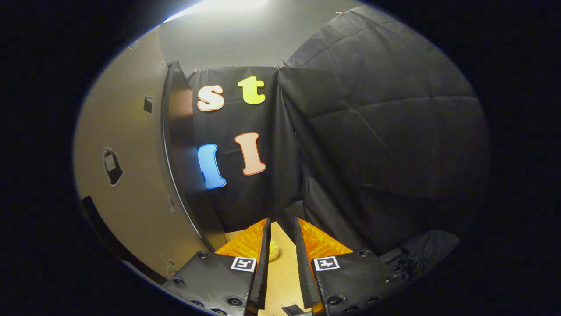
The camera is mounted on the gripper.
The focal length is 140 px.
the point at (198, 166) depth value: 54 centimetres.
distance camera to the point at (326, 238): 9 centimetres.
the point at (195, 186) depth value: 42 centimetres.
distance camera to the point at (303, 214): 94 centimetres.
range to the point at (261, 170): 94 centimetres.
